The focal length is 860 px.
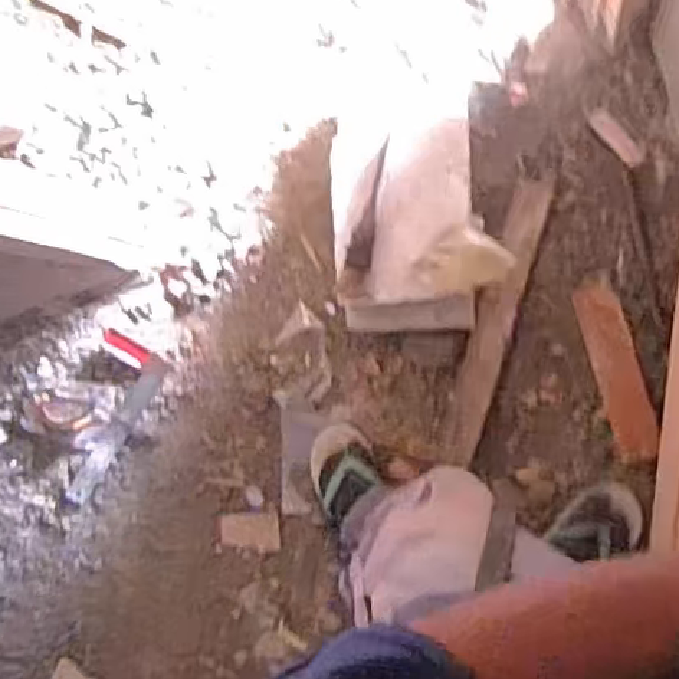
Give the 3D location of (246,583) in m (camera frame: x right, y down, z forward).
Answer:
(-0.161, 0.425, 1.489)

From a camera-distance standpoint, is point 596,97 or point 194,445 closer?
point 596,97

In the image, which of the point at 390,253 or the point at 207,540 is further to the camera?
the point at 207,540

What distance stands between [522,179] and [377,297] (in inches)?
12.60

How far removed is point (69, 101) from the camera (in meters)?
1.51

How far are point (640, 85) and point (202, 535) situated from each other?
1.03m

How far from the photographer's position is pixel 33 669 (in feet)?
5.03

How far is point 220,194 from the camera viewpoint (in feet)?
4.80

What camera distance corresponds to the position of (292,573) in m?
1.47

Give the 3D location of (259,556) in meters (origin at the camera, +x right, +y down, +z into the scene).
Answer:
(-0.138, 0.377, 1.486)

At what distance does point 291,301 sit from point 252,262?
3.67 inches

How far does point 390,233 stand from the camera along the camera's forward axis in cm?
126.9

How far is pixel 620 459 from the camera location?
4.386 feet

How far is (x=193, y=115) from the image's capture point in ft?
4.86

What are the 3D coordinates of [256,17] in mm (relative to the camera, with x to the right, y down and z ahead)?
(-141, -548, 1470)

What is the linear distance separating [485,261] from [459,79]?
1.222 ft

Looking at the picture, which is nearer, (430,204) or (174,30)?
(430,204)

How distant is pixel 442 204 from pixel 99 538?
0.83m

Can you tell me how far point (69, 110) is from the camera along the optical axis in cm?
150.7

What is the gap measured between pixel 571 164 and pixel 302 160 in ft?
1.45

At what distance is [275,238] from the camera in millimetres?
1460
